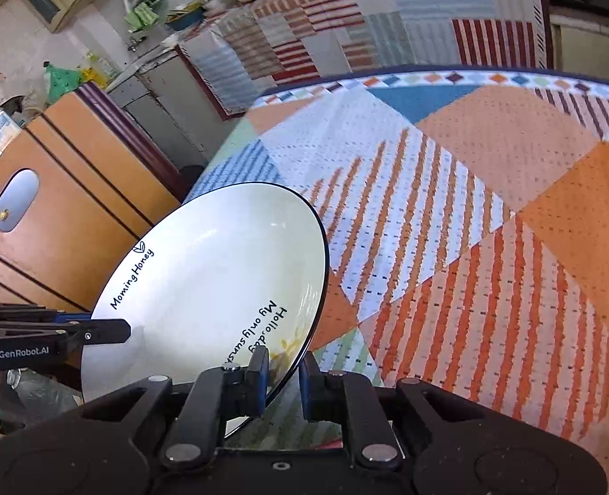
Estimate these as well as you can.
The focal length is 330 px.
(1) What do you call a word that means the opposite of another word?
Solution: It's called an antonym.
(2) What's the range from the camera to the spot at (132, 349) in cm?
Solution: 20.9
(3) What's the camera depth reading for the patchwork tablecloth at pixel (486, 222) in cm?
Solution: 18.7
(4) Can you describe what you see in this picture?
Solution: A black gripper is at the edge of a white, dark-rimmed plate with writing on it, tilted up over a colourful patchwork cloth, with a wooden chair and some clutter in the background.
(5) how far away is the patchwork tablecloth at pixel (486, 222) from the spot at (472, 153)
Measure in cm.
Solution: 6.6
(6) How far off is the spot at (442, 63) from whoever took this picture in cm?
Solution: 88.5
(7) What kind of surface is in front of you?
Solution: A table covered with a patchwork-patterned cloth.
